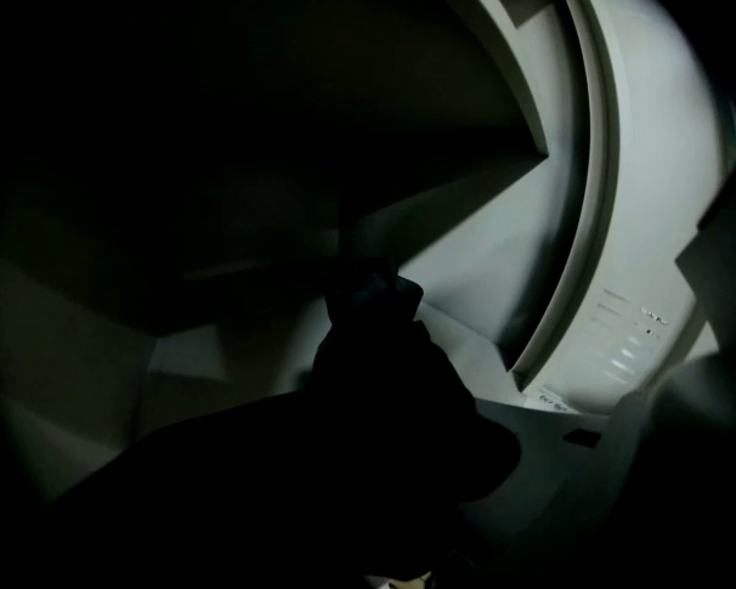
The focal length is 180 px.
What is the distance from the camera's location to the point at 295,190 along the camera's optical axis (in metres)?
0.31

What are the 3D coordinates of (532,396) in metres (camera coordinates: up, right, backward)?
(-0.085, 0.136, -0.108)

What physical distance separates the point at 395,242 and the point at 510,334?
196 mm

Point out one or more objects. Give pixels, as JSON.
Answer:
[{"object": "dark folded umbrella", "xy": [380, 351]}]

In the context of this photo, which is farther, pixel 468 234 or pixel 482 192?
pixel 468 234

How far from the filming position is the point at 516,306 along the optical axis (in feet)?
0.49

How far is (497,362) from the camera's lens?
148 mm

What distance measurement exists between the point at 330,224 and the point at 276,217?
0.12 metres

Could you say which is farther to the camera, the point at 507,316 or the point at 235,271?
the point at 235,271

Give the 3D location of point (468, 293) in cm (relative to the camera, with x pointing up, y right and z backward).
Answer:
(0.1, 11.4, -19.2)

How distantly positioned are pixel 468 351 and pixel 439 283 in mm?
93

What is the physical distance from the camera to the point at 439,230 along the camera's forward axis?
20.5 centimetres

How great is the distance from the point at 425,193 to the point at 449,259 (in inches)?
3.49

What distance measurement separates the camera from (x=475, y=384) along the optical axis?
0.425ft

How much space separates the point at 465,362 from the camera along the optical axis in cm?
15.1

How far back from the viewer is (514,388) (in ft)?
0.40

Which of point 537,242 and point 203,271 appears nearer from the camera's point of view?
point 537,242

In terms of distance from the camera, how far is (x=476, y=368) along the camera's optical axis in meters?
0.14
